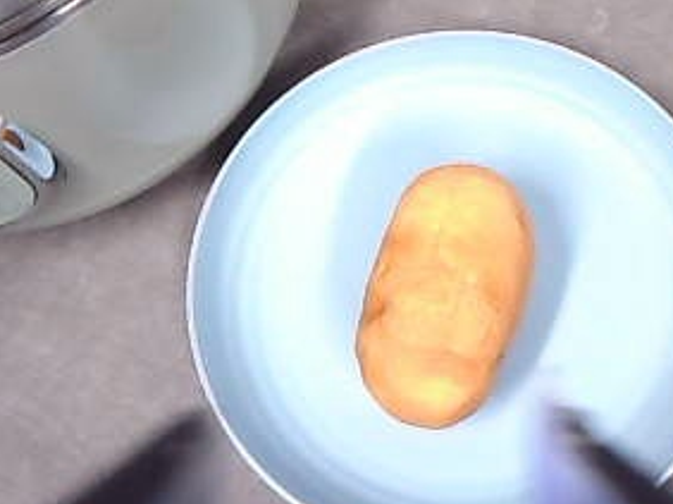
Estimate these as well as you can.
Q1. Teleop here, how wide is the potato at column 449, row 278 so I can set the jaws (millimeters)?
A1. 53 mm

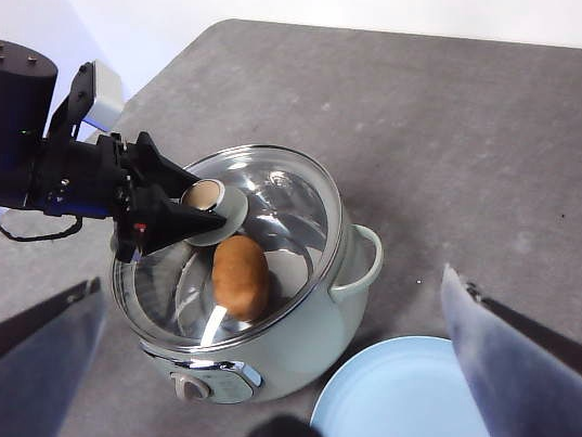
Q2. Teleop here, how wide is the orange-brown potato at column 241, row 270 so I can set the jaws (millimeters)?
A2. 56 mm

